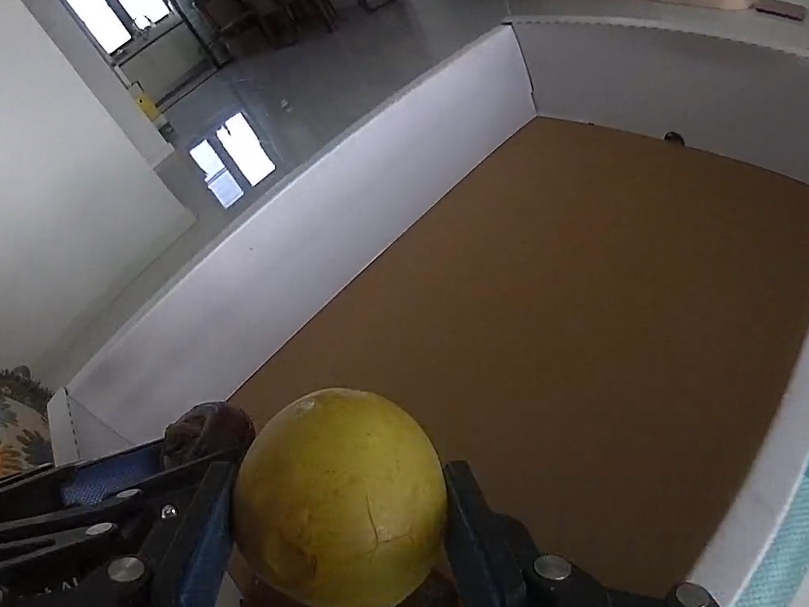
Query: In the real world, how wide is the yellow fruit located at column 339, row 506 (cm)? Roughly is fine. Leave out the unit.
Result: 5
